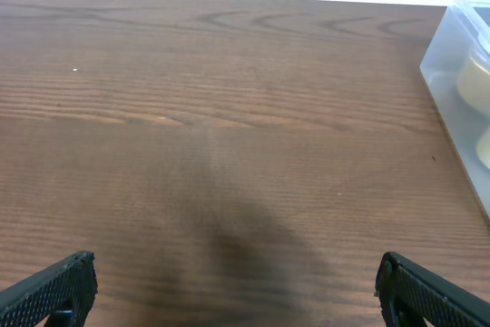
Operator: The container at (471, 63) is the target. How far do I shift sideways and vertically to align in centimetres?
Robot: 23.3 centimetres right and 3.6 centimetres up, roughly.
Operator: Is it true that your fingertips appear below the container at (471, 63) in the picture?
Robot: Yes.
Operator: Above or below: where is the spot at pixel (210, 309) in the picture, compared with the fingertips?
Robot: The spot at pixel (210, 309) appears below the fingertips in the picture.
